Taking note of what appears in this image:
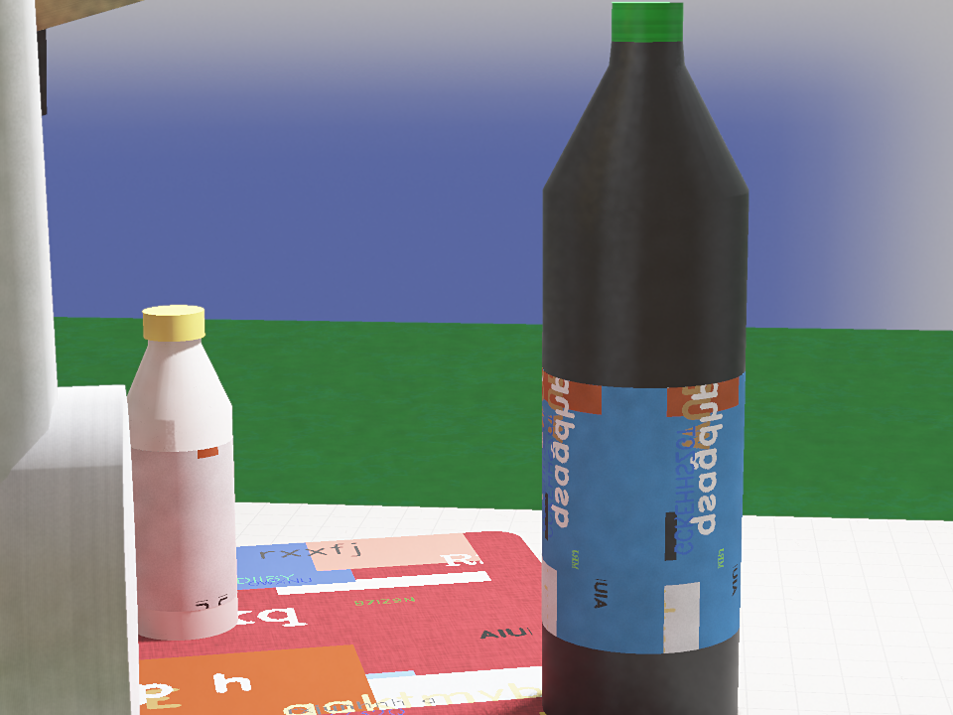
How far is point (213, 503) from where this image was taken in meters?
0.942

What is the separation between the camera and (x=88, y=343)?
16.803 ft

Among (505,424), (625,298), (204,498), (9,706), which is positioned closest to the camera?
(9,706)

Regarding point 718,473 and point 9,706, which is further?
point 718,473

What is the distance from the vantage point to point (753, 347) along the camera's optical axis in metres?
5.014

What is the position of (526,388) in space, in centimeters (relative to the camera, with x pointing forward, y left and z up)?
(450.8, -11.9, -7.4)

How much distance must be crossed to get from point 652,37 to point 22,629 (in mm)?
425

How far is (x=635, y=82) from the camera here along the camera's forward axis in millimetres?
787

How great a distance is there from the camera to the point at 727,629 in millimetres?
824

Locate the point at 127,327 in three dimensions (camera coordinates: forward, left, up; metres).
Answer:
(5.359, 0.981, 0.085)

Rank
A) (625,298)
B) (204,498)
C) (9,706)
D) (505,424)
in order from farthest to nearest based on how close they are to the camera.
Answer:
(505,424) → (204,498) → (625,298) → (9,706)

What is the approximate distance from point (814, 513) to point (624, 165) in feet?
8.953

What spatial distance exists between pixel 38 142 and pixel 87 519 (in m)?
0.093

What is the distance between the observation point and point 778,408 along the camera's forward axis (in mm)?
4282

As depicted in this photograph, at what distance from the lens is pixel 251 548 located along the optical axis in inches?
43.38

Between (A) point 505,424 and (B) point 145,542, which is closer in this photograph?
(B) point 145,542

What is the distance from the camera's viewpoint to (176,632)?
0.946 metres

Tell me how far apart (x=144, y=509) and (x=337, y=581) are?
142 millimetres

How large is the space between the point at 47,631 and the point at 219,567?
49.4 centimetres

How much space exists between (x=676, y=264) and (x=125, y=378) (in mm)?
3984

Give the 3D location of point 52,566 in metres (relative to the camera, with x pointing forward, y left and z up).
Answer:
(0.459, 0.102, -0.050)

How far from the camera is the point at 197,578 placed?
0.943 meters

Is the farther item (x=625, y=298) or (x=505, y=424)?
(x=505, y=424)
